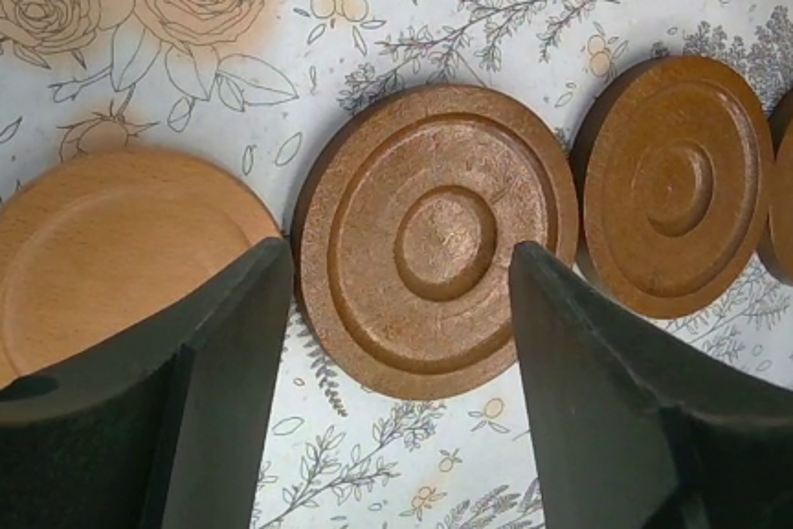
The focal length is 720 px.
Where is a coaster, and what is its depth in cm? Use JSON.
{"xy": [417, 204], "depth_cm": 23.9}
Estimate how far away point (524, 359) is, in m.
0.139
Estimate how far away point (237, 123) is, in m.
0.214
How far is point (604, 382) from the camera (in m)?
0.082
